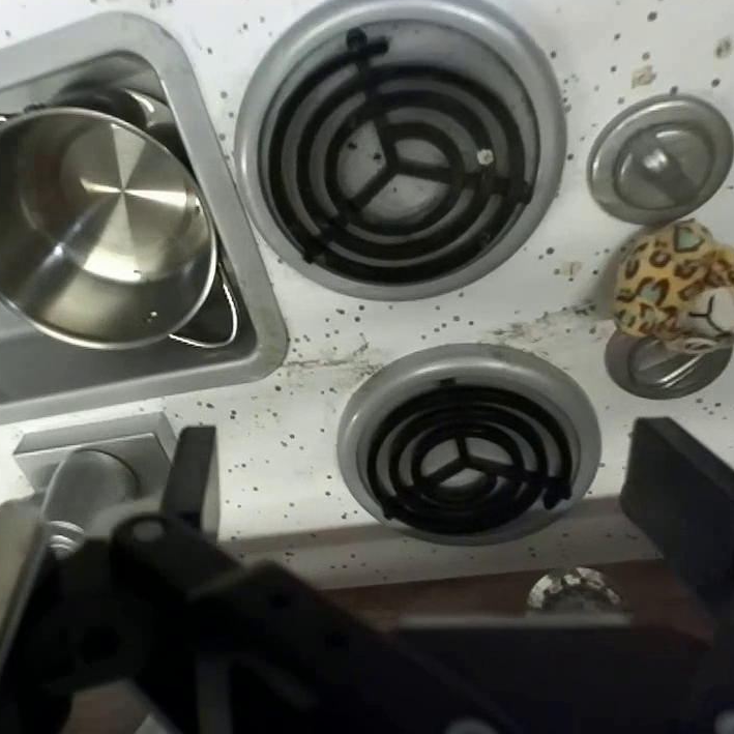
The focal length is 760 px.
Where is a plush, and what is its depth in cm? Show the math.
Location: (681, 289)
Endpoints: (664, 348), (706, 226)
Size in pixels = √((706 - 664)² + (348 - 226)²) = 129 px
True size ≈ 5.5 cm
Distance from the camera = focal length × true size / size in pixels = 760 × 5.5 / 129 = 32.4 cm
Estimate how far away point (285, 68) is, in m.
0.296
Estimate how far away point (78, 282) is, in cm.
40.5
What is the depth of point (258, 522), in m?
0.466
